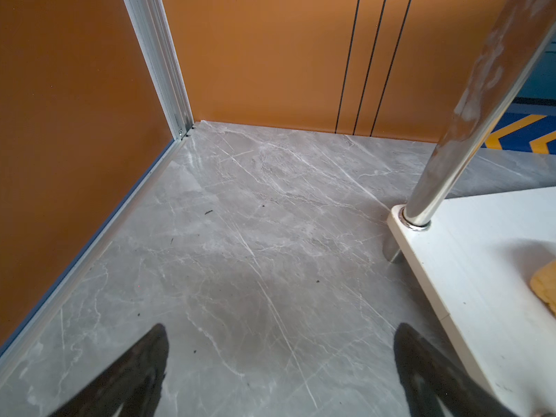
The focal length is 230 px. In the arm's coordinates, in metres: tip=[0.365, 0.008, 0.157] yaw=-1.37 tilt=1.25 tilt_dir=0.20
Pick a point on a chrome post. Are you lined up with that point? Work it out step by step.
Chrome post: at (528, 23)
Where the gripper would land if lowered straight down: (278, 401)
Error right in the image ≈ 0.131 m
Error up in the image ≈ 0.118 m
Image right, in the arm's axes = (cos(yaw), sin(yaw)) = (cos(-1.37), sin(-1.37)) = (0.199, -0.980)
Image up, in the arm's axes = (-sin(yaw), cos(yaw)) = (0.980, 0.199)
Move = error right × image right + error up × image up = 0.131 × (0.199, -0.980) + 0.118 × (0.980, 0.199) = (0.142, -0.105) m
New position = tip + move = (0.365, 0.008) + (0.142, -0.105) = (0.507, -0.097) m
Length of the move = √(0.142² + (-0.105)²) = 0.177 m
Lined up (within 0.02 m)? 0.177 ≥ 0.02, so no
